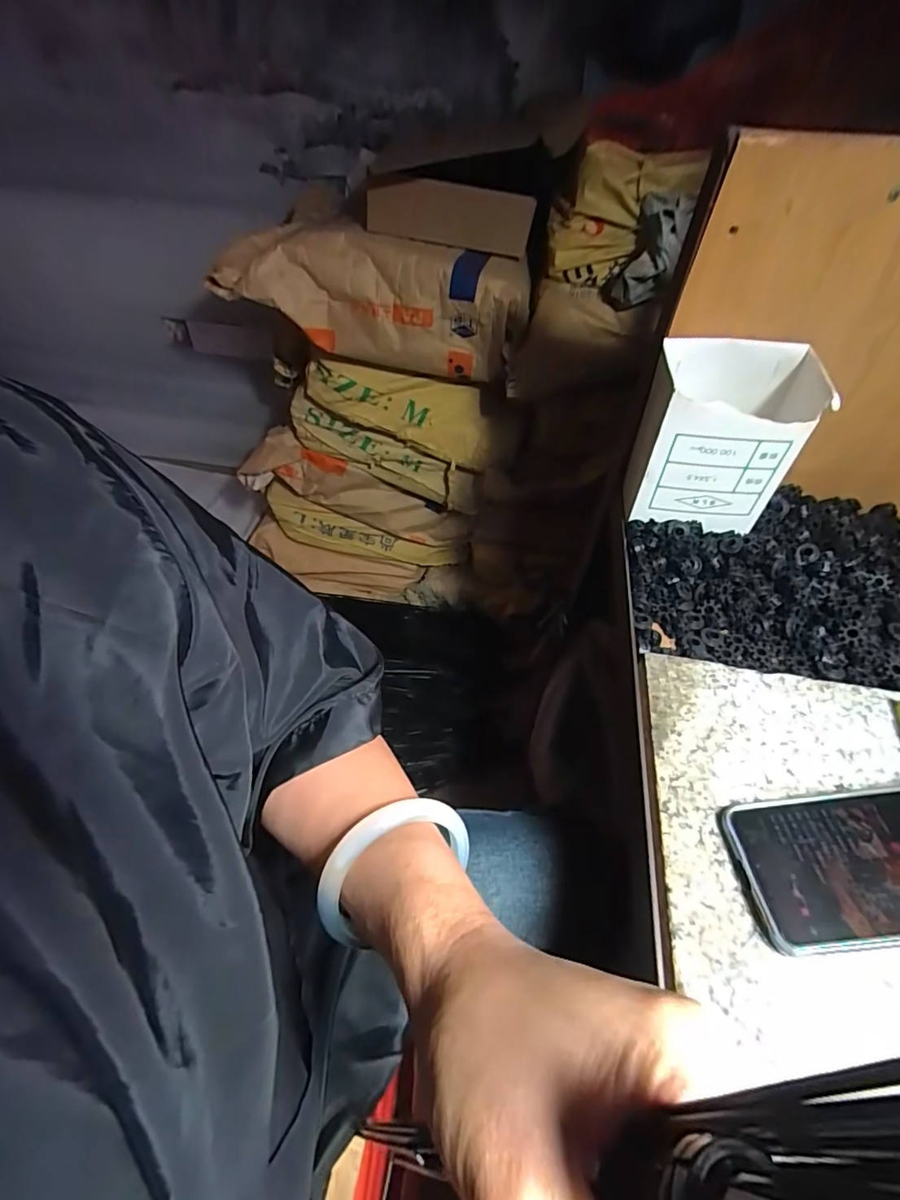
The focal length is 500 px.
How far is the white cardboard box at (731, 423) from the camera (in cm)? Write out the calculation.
Opposite edges: (645, 407), (840, 407)
True size: about 17.5 cm
Size in pixels = 840 - 645 = 195 px
Depth = focal length * true size / size in pixels = 500 * 17.5 / 195 = 44.9 cm
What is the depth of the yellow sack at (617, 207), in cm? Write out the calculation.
Opposite edges: (549, 214), (691, 214)
True size: about 21.4 cm
Size in pixels = 691 - 549 = 142 px
Depth = focal length * true size / size in pixels = 500 * 21.4 / 142 = 75.4 cm
